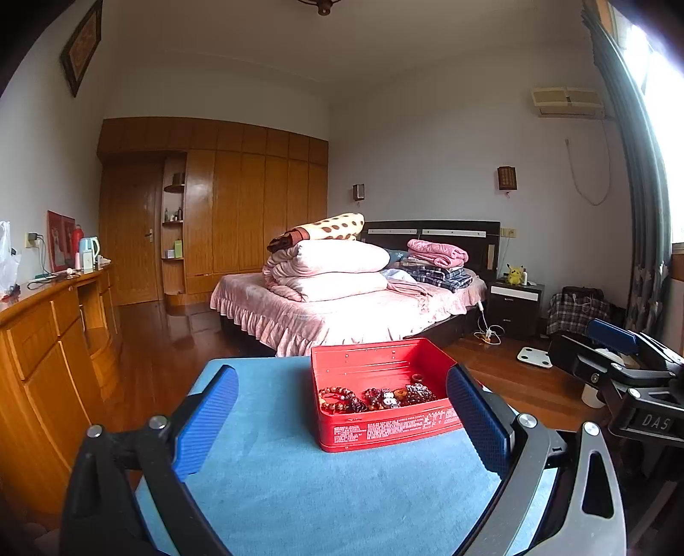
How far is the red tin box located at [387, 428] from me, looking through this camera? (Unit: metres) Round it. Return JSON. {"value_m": 0.31}
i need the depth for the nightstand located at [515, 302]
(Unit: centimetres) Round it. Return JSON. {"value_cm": 188}
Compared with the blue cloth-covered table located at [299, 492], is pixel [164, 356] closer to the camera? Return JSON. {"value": false}
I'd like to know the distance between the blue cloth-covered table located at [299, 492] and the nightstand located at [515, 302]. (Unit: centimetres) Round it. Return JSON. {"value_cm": 225}
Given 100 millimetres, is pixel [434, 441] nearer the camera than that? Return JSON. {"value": false}
